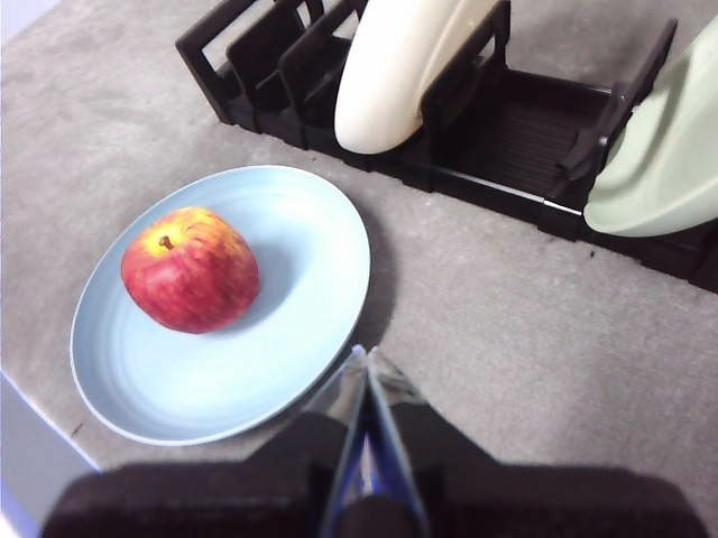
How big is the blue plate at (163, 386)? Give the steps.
Real span ≈ 19.4 cm
Opposite edges: (104, 422), (337, 189)
Span in pixels = sqrt((337 - 104)^2 + (422 - 189)^2) = 330 px
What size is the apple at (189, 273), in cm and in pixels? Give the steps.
Real span ≈ 6.9 cm
Opposite edges: (140, 307), (243, 238)
Span in pixels = sqrt((243 - 140)^2 + (307 - 238)^2) = 124 px
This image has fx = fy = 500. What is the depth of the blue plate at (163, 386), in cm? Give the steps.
Depth = focal length * real span / span in pixels = 500 * 19.4 / 330 = 29.4 cm
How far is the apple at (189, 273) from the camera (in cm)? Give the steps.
Depth = focal length * real span / span in pixels = 500 * 6.9 / 124 = 27.8 cm
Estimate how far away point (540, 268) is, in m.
0.30
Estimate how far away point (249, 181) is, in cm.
37.3
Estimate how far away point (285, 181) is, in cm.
36.4
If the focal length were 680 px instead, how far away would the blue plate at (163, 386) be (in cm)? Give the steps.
Depth = focal length * real span / span in pixels = 680 * 19.4 / 330 = 40.0 cm
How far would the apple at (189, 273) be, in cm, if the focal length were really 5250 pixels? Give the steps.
Depth = focal length * real span / span in pixels = 5250 * 6.9 / 124 = 292.1 cm
